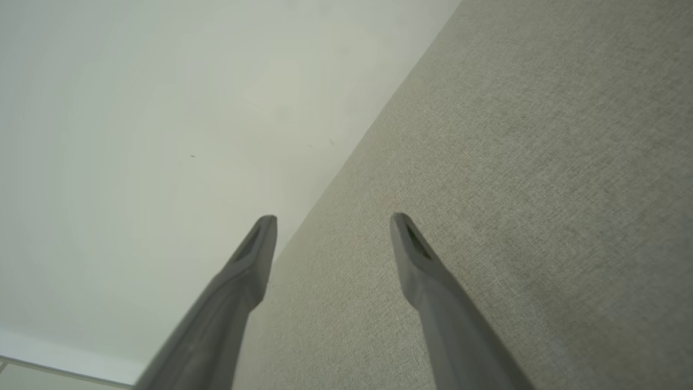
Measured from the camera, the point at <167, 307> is 86.6 cm away.
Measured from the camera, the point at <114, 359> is 100.3 cm away.
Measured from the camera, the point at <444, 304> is 7.0 cm away.
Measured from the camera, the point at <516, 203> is 16.6 cm away.
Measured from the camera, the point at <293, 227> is 73.0 cm away.
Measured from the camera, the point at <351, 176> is 39.3 cm away.
